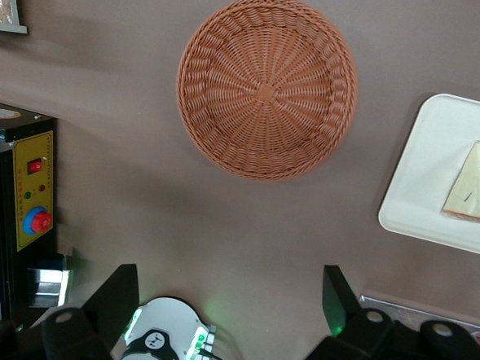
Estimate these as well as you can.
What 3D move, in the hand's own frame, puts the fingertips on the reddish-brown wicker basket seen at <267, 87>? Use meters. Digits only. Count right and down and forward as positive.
(0.034, -0.127, 0.409)

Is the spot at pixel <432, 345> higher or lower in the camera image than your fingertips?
lower

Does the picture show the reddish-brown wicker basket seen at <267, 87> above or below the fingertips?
above

